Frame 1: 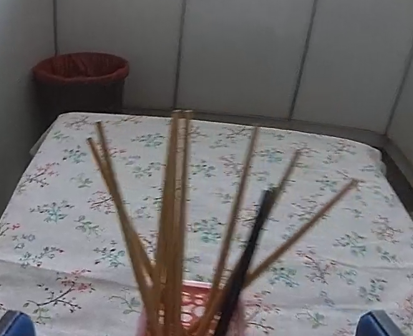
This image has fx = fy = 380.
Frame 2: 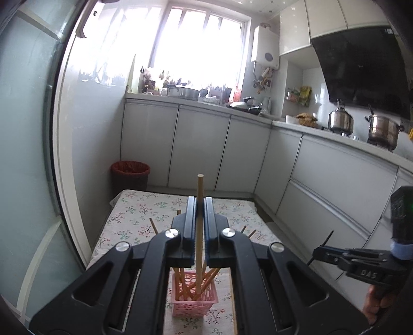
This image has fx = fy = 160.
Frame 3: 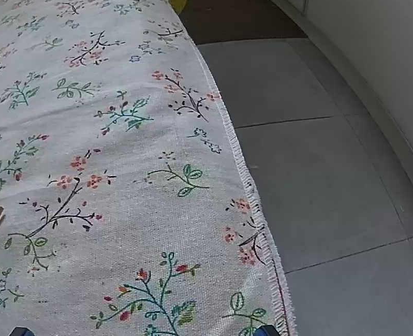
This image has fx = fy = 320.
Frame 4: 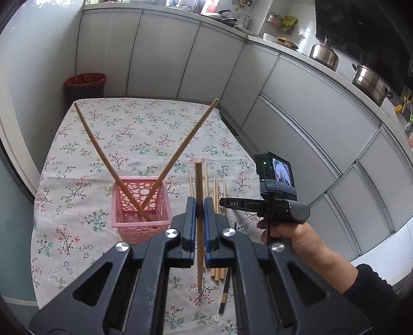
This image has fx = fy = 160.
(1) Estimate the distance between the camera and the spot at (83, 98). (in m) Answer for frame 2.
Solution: 0.423
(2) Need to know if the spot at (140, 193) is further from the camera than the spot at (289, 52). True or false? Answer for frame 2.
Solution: False.
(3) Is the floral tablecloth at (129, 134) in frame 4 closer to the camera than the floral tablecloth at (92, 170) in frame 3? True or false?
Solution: False.
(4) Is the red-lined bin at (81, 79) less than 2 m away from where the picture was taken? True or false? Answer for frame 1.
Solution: True.
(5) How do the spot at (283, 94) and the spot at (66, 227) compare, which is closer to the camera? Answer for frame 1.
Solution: spot at (66, 227)
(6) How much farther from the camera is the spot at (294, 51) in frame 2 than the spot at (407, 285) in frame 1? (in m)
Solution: 0.646
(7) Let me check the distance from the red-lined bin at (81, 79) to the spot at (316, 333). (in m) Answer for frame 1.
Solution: 0.772
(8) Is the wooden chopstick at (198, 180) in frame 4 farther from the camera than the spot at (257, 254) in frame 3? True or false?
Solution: False.
